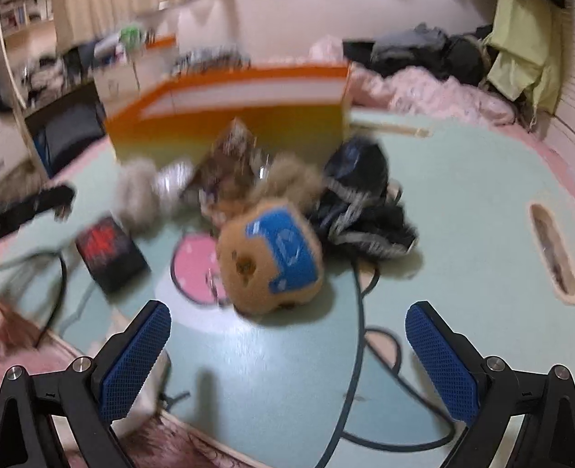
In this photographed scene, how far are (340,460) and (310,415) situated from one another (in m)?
0.026

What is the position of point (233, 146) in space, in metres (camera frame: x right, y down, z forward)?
(-0.034, -0.054, 0.168)

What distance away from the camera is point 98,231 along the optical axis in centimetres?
17.1

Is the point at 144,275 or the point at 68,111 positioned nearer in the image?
the point at 144,275

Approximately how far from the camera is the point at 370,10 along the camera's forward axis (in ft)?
3.205

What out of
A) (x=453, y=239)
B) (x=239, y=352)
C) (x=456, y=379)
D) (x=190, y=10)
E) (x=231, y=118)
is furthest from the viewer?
(x=190, y=10)

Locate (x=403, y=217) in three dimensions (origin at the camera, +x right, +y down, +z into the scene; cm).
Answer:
(6.8, -0.9, 15.4)

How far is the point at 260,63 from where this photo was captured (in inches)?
52.28

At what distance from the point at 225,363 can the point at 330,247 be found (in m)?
0.083

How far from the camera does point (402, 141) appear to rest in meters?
0.255

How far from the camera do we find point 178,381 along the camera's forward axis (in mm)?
121

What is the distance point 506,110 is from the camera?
70.8cm

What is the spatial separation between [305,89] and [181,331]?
10.28 inches

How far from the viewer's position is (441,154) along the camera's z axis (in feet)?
0.763

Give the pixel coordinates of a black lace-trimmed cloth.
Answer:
(361,199)

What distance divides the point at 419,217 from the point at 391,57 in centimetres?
95.1

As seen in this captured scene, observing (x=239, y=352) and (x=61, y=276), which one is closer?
(x=239, y=352)

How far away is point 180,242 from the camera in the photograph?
0.627ft
